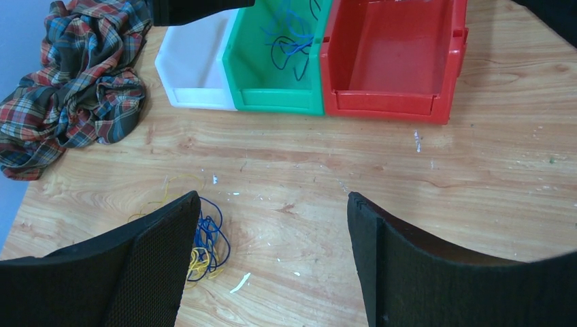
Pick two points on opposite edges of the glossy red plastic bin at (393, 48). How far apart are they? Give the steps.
Actual size: about 12.1 cm
Opposite edges: (320, 61), (462, 61)
Apparent size = 462 - 320 = 142 px
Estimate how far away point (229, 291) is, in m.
0.338
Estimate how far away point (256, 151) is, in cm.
37.9
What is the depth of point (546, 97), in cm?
26.1
